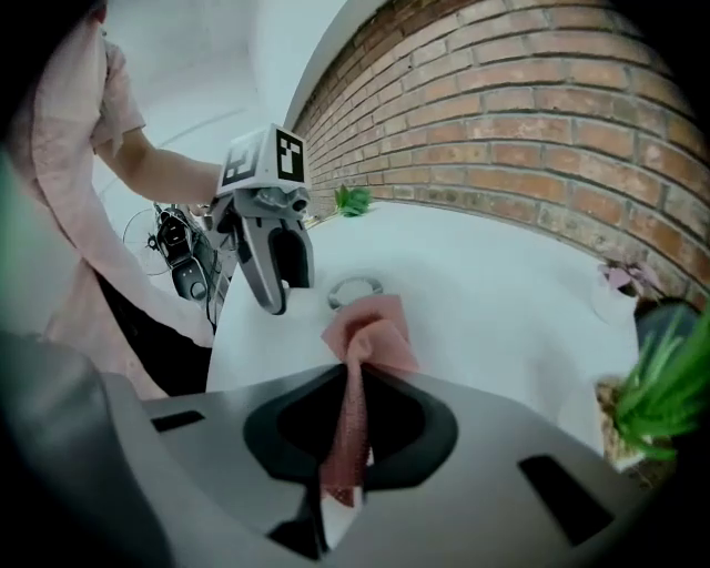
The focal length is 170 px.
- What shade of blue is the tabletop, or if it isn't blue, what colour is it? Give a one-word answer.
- White.
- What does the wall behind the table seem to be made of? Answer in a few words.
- Bricks and mortar.
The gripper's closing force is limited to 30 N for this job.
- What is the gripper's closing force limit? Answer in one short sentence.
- The closing force limit is 30 N.
- Given 300 millimetres, is the spot at (396, 150) nearer the camera than that? Answer yes or no.
- No
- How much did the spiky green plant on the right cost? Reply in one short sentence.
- I can't tell its price from the photo.
